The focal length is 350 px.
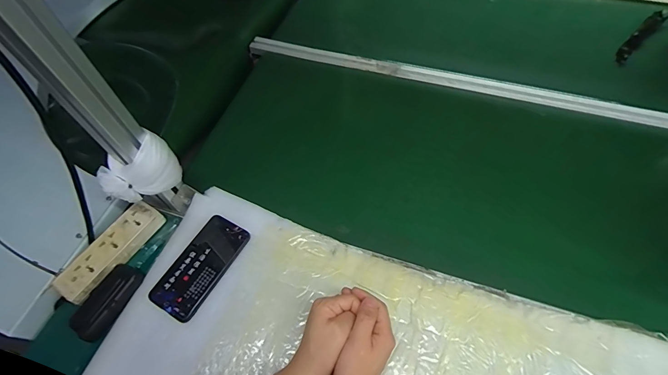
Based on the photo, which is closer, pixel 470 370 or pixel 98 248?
pixel 470 370

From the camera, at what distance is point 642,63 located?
76.9 centimetres

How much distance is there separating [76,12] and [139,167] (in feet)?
2.577

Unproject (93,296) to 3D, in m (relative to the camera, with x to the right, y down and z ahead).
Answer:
(-0.357, 0.162, 0.521)

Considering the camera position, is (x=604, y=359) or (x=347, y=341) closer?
(x=347, y=341)

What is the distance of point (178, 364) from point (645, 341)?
0.622 m

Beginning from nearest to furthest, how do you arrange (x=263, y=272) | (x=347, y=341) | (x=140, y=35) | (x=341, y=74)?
(x=347, y=341) < (x=263, y=272) < (x=341, y=74) < (x=140, y=35)

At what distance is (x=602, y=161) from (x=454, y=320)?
44.8 cm

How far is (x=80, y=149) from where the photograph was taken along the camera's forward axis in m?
0.758

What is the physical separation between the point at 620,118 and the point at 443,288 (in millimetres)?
495

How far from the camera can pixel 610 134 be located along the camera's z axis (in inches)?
25.93

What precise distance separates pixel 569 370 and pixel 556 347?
1.09 inches

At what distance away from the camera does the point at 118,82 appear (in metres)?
0.780

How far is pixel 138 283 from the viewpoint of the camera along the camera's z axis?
53.2 centimetres

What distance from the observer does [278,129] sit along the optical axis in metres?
0.696

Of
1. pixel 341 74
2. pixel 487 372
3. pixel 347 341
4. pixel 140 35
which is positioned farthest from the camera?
pixel 140 35

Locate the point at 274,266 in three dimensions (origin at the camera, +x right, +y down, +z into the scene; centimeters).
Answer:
(-9.1, 12.1, 54.0)

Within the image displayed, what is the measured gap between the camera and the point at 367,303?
17.11 inches

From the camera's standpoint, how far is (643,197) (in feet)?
2.077

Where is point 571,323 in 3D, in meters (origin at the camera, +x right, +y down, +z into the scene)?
(0.320, 0.184, 0.473)

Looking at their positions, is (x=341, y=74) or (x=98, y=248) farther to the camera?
(x=341, y=74)

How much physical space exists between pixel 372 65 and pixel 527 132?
1.164ft

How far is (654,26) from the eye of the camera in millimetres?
808
